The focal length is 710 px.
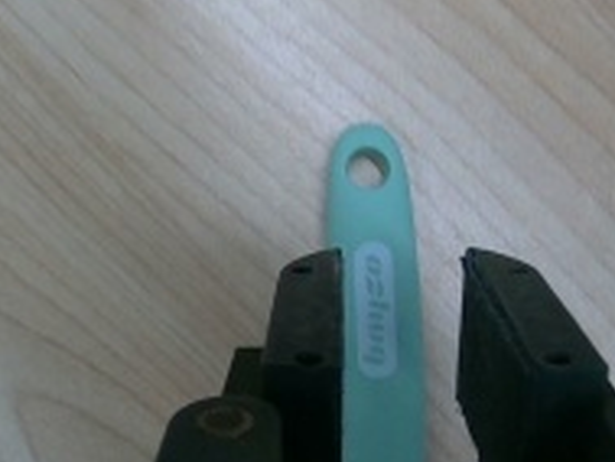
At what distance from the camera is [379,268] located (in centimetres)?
13.5

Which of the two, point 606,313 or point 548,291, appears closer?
point 548,291

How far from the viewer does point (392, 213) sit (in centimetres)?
13.6

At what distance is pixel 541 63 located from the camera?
140 millimetres

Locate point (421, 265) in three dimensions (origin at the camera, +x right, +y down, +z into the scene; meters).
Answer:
(0.022, 0.007, 0.138)

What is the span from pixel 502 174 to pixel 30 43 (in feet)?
0.312

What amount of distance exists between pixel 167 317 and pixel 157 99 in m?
0.042

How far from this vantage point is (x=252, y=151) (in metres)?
0.139

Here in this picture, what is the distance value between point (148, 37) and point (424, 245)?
6.7cm

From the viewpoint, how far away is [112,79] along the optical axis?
5.52 inches

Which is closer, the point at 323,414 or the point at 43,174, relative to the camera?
the point at 323,414

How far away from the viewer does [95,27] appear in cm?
14.1

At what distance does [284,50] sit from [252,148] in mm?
20

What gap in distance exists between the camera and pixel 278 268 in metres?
0.138

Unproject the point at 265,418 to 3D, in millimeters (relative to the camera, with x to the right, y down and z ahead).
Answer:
(-4, 19, 70)

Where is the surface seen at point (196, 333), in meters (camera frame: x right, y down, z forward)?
(-0.021, 0.020, 0.137)

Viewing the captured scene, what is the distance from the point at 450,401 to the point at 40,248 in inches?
3.30

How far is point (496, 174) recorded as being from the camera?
139 millimetres

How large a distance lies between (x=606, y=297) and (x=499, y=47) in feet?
0.178

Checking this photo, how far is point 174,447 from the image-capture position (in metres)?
0.066

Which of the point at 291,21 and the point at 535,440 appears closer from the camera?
the point at 535,440
